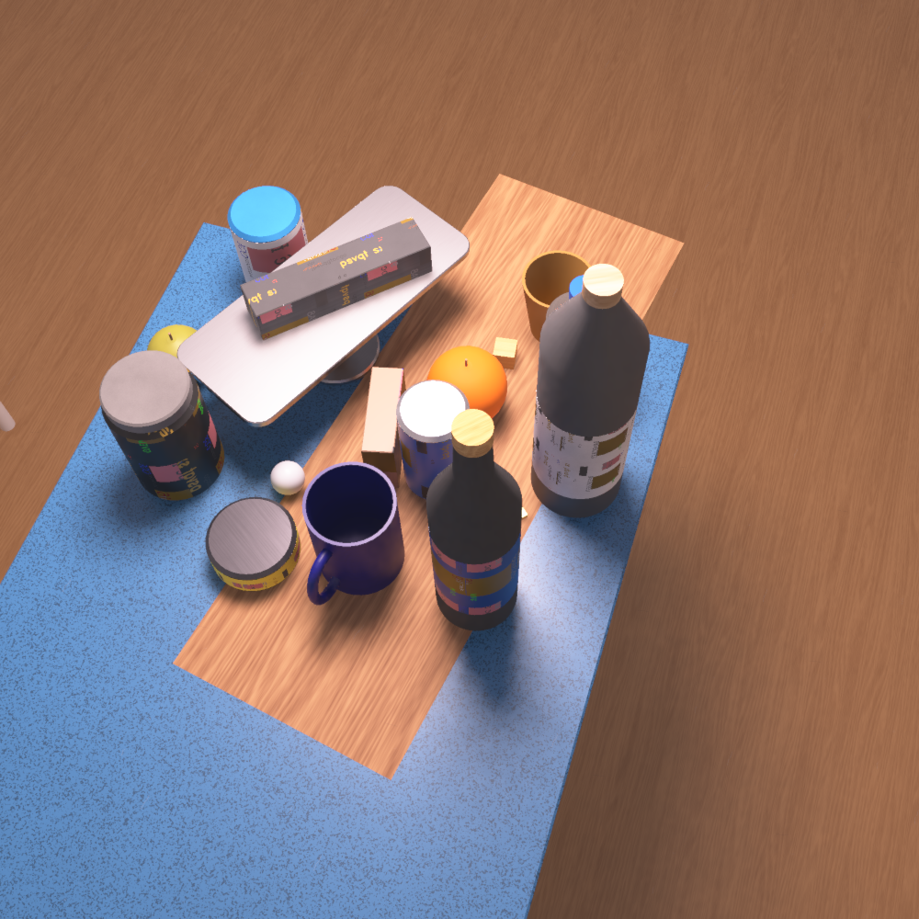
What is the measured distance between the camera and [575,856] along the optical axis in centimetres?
174.3

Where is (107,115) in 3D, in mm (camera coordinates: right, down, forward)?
(-781, -762, 2528)

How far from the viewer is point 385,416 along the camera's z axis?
1.072 m

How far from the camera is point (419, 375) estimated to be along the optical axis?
3.869 ft

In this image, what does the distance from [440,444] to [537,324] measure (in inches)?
8.73

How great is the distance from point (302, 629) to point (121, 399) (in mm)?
263

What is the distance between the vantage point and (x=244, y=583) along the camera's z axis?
104.5 cm

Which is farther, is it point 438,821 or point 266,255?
point 266,255

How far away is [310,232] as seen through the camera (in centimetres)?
235.3

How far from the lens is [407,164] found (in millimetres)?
2437

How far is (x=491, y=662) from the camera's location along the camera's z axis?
1.028m

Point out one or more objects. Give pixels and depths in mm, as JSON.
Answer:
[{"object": "box", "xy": [383, 423], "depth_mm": 1069}, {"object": "can", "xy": [253, 544], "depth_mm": 1051}]

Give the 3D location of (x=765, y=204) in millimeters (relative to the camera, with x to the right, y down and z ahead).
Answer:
(634, -528, 2361)

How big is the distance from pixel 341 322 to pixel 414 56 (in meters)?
1.689

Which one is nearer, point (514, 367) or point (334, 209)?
point (514, 367)

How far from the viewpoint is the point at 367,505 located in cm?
107.4

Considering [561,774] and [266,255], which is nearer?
[561,774]

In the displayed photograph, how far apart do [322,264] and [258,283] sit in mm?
63
